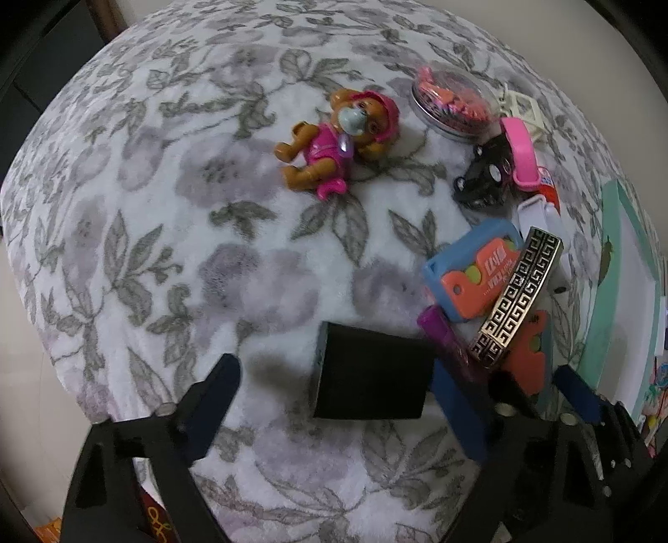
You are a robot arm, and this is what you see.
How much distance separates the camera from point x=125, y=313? 0.120 meters
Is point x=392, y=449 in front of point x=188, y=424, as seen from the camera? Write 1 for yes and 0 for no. 0
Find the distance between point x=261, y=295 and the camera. 0.128 meters
